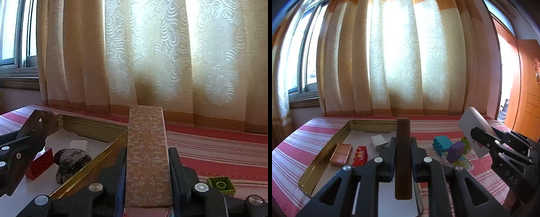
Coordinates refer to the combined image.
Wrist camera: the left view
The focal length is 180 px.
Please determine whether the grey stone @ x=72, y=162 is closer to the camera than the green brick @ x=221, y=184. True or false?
False.
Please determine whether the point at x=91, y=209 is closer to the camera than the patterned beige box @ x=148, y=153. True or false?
True.
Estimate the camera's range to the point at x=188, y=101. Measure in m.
Roughly 0.481 m.
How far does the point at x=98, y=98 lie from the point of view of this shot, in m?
Roughly 0.577 m.
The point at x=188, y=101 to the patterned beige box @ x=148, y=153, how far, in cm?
Roughly 40.4 cm.
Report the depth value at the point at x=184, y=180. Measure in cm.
Roughly 8.2 cm.
